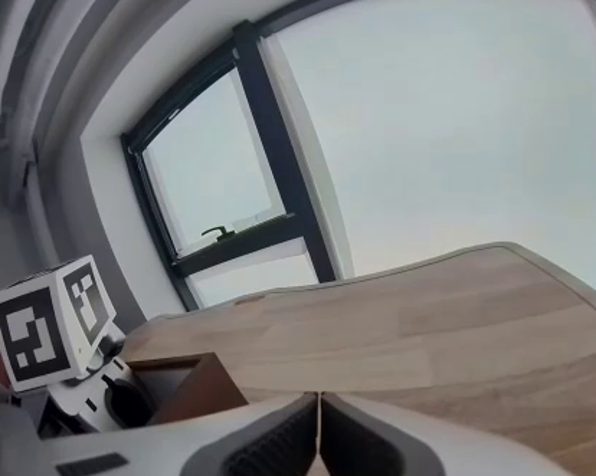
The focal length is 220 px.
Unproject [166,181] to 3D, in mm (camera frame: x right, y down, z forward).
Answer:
(-749, -343, 1184)

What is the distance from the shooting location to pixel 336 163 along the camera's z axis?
0.86 metres

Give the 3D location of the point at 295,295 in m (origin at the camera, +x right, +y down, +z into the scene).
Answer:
(-0.006, 0.139, 0.515)

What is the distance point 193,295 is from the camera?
1.28 meters

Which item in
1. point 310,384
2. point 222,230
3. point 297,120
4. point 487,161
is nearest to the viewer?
point 310,384

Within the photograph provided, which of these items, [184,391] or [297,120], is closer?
[184,391]

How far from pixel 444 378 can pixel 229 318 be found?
496 mm

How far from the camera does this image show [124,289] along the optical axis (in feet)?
3.31

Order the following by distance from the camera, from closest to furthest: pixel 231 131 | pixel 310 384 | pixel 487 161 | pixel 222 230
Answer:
pixel 310 384 → pixel 487 161 → pixel 231 131 → pixel 222 230

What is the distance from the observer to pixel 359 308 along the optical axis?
336mm

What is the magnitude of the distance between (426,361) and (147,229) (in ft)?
4.70

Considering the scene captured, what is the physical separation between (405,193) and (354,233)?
0.838ft

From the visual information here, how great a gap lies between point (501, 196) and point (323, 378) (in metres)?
0.92

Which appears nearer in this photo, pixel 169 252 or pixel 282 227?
pixel 282 227

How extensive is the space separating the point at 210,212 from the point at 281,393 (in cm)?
106.5

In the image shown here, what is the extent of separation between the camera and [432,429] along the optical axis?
0.159ft

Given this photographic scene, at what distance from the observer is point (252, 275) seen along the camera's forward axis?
109.2cm

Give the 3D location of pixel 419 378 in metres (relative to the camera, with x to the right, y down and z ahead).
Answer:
(0.112, 0.126, 0.153)

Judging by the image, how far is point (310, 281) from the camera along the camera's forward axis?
98.1 centimetres

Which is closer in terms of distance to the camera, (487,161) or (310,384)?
(310,384)

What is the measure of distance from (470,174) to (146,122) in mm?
1580

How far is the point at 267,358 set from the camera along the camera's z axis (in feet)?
0.93

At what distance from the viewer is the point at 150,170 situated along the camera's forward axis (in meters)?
1.19
